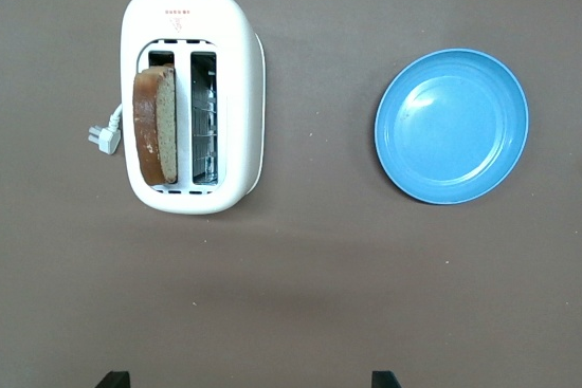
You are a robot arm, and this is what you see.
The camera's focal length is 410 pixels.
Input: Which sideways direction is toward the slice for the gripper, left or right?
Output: Left.
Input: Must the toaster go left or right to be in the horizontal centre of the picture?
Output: Right.
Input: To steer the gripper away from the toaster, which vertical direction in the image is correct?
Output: Down.
